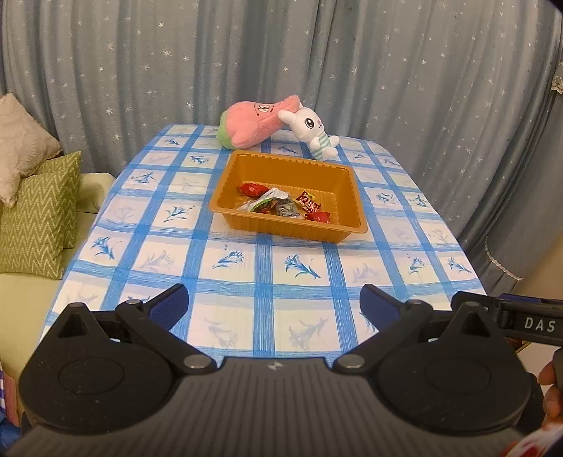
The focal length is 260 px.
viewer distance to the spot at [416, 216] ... 57.8 centimeters
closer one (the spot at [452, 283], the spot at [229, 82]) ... the spot at [452, 283]
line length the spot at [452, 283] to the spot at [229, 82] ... 88.9 centimeters
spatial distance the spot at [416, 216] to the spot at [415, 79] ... 59.3 centimeters
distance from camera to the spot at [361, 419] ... 4.0 centimeters
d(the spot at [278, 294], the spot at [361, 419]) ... 35.2 centimeters
